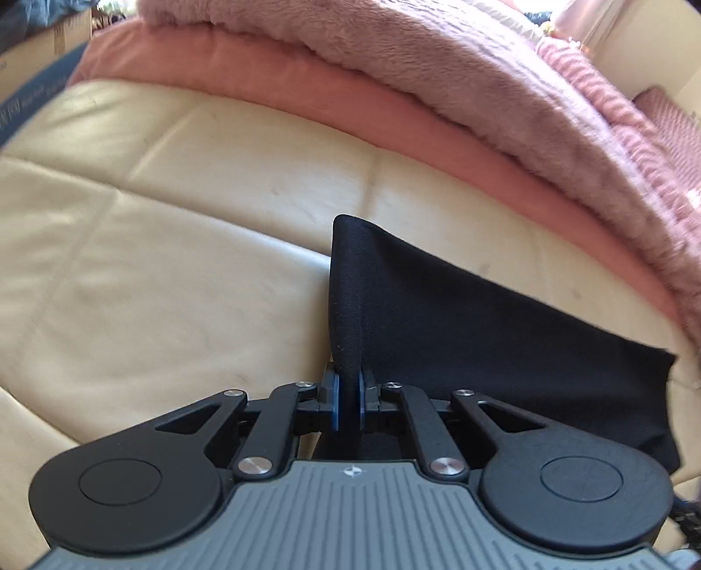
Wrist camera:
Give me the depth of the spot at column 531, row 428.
7 centimeters
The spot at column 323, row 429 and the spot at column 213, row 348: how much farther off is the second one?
6 centimeters
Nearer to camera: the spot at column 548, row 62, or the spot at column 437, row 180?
the spot at column 437, row 180
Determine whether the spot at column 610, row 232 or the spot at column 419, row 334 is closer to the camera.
the spot at column 419, row 334
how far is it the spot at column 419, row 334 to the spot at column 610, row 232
46 centimeters
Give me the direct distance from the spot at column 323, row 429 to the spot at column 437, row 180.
26 centimeters
